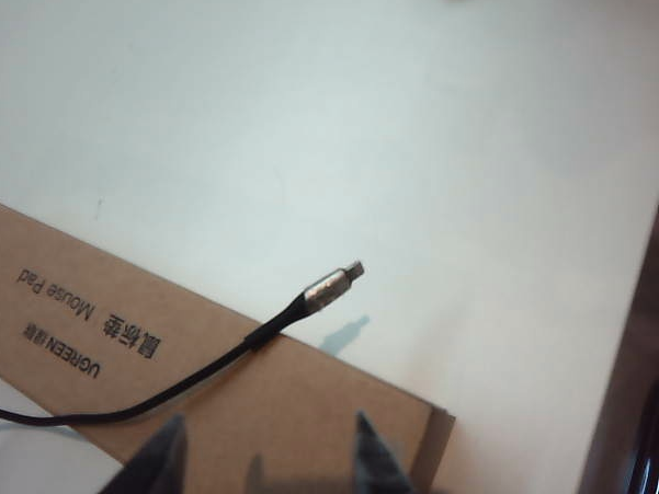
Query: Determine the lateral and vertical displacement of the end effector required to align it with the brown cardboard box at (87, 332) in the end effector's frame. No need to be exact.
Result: Left by 9 centimetres, down by 6 centimetres.
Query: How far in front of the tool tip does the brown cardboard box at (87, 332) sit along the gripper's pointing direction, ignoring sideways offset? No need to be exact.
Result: 9 centimetres.
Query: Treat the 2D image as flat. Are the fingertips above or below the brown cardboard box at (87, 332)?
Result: Below.
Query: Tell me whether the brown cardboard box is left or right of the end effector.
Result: Left.
